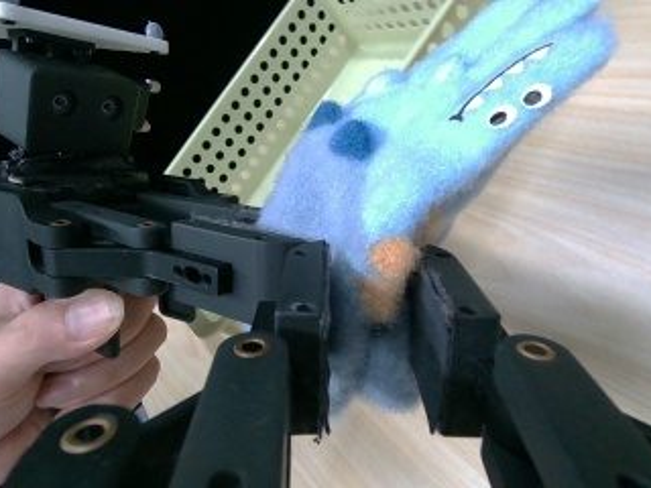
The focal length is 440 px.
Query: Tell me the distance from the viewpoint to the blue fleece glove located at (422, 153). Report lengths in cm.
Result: 8.7
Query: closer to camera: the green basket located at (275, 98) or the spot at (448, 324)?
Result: spot at (448, 324)
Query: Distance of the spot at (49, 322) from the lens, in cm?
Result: 13.8
